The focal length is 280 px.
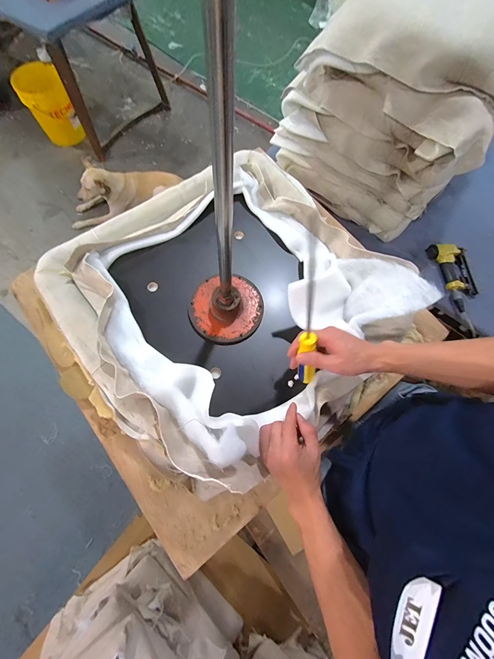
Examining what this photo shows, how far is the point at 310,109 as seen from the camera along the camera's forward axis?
84.6cm

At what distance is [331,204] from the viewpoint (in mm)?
1058

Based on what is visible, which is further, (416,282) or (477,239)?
(477,239)

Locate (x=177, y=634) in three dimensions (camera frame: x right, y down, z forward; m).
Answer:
(-0.184, 0.811, 0.757)

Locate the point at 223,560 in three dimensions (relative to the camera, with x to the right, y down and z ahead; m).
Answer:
(-0.103, 0.997, 1.227)

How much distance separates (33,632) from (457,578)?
6.037ft

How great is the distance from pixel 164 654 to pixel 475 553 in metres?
0.910

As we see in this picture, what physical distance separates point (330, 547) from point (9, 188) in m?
2.624

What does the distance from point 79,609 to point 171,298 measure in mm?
1308

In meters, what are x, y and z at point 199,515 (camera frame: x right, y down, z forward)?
(-0.085, 0.332, 0.508)

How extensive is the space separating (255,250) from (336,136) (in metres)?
0.536

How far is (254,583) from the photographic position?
47.83 inches

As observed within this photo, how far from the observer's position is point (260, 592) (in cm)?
120.3

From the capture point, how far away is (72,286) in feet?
1.820

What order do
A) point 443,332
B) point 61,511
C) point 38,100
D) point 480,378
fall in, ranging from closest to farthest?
point 480,378, point 443,332, point 61,511, point 38,100

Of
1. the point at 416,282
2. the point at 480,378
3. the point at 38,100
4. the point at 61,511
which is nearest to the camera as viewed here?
the point at 480,378

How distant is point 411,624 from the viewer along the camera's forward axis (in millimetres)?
188

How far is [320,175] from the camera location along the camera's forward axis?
99.4cm

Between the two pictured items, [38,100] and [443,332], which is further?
[38,100]

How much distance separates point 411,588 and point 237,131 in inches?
113.00

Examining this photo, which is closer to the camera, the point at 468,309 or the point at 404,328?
the point at 404,328

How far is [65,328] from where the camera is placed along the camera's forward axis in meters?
0.512

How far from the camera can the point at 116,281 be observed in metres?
0.561
